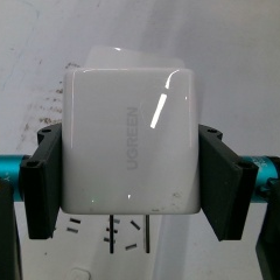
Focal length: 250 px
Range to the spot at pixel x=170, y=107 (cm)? 7.9 centimeters
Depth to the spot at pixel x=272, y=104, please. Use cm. 25.3 centimeters
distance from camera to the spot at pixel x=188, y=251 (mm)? 191 millimeters
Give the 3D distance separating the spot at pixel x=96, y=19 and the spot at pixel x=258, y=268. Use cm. 28.1 centimeters
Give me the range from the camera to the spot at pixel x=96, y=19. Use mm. 284 millimeters
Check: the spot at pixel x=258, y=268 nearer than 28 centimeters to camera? yes
